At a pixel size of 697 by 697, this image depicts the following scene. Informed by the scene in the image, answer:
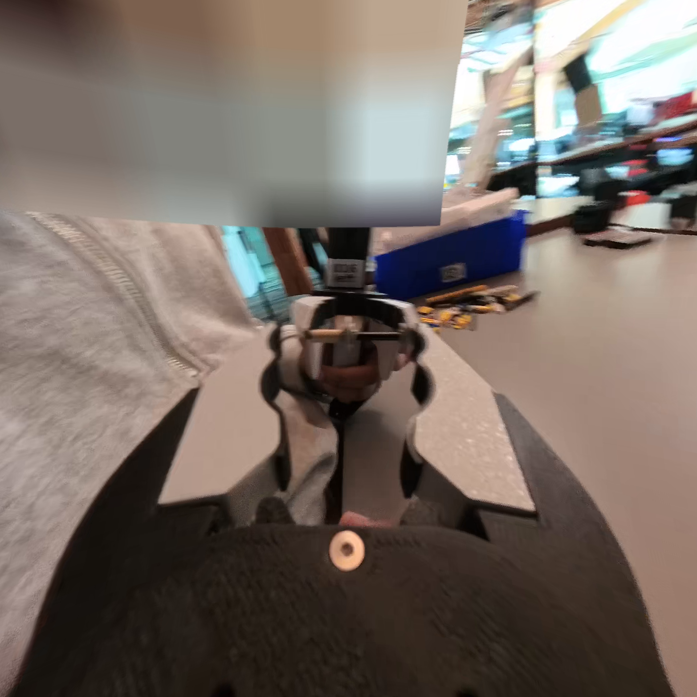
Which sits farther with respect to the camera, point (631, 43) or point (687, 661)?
point (631, 43)

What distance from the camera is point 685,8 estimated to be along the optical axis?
3.80 m

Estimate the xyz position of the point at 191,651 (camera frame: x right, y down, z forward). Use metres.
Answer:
(-0.021, 0.041, 0.040)

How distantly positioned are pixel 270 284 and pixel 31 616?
194.29 inches

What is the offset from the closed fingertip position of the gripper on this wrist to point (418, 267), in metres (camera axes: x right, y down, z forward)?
(0.135, -0.140, 0.408)

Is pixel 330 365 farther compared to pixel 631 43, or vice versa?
pixel 631 43

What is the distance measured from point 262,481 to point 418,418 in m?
0.04

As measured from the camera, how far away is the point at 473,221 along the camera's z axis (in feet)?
1.70

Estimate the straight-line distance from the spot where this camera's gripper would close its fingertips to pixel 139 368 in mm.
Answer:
143

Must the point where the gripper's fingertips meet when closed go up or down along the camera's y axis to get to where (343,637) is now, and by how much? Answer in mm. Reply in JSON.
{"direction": "down", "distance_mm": 55}

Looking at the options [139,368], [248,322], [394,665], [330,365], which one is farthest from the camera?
[248,322]

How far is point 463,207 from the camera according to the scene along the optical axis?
0.51 meters

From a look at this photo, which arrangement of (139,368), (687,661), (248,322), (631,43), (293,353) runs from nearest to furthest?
1. (687,661)
2. (139,368)
3. (248,322)
4. (293,353)
5. (631,43)

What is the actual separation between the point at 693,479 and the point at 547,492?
0.638 feet

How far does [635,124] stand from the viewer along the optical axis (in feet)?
6.14

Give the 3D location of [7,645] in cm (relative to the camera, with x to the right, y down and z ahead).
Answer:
(-11.0, 9.6, 9.4)

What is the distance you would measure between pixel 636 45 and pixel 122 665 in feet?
23.57

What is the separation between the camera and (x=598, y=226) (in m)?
0.61

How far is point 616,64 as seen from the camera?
426.0 cm

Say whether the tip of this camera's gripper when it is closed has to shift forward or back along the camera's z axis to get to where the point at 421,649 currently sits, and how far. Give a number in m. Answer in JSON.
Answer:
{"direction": "back", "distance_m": 0.113}

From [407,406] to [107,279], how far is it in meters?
0.26

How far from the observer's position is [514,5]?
4.37 m

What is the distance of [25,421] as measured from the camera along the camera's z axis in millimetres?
134

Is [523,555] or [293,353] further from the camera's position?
[293,353]

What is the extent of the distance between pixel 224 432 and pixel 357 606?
50 mm

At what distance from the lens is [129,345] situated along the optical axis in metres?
0.19

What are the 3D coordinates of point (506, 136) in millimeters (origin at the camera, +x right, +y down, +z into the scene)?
(2528, -3395, 4687)
